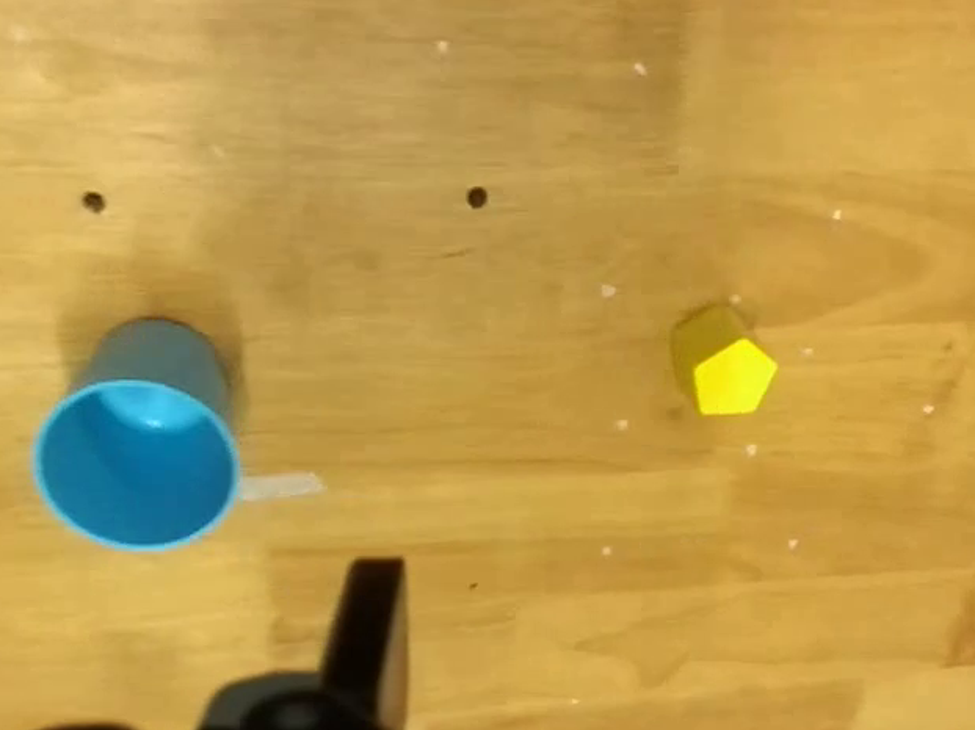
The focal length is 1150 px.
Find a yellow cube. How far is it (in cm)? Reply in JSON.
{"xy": [728, 365], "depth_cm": 53.9}
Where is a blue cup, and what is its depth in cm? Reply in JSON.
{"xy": [140, 433], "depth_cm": 52.9}
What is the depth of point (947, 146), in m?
0.533
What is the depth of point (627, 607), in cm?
65.0
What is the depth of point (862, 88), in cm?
51.2
